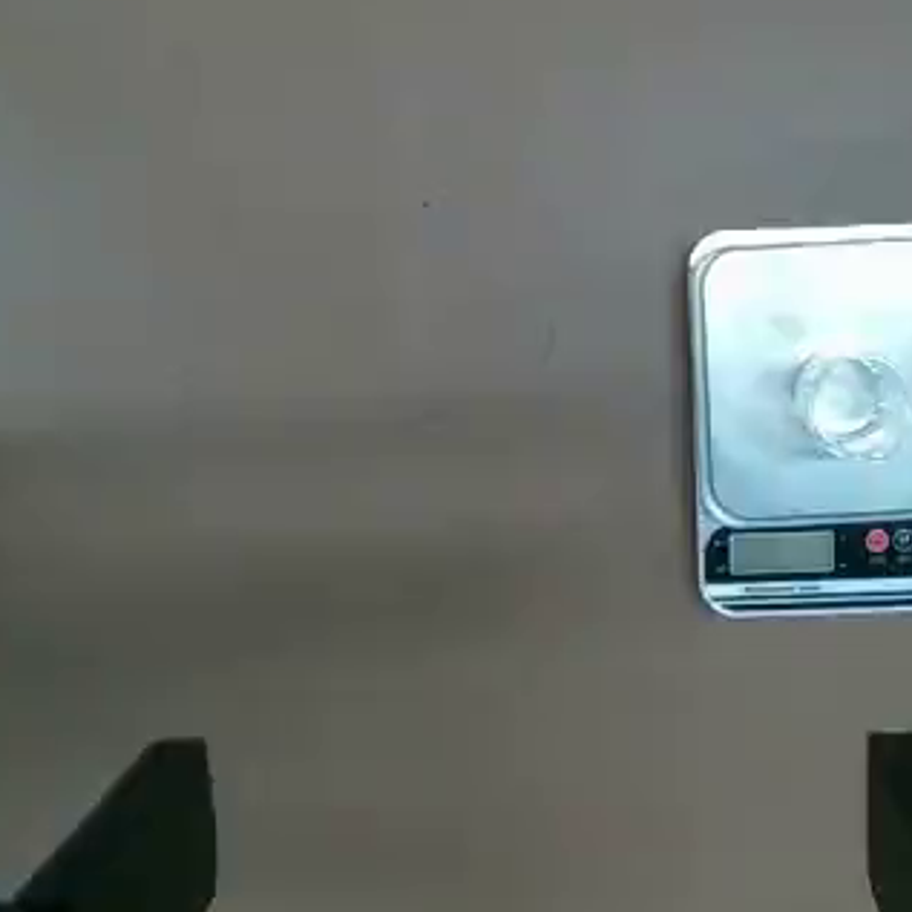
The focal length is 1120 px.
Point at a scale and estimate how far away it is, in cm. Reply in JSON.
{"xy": [758, 473], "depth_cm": 57.8}
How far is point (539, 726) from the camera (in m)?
0.614
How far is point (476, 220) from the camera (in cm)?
59.6
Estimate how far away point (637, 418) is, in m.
0.602
